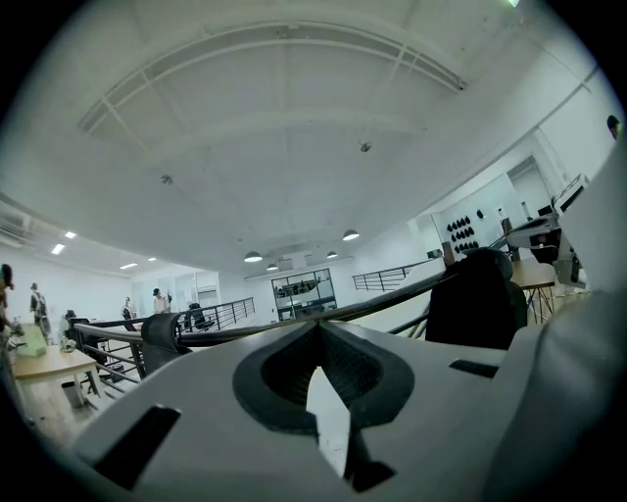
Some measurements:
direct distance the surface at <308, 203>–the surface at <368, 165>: 1.85 m
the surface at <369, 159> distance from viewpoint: 2.83 m
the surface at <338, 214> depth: 4.73 m
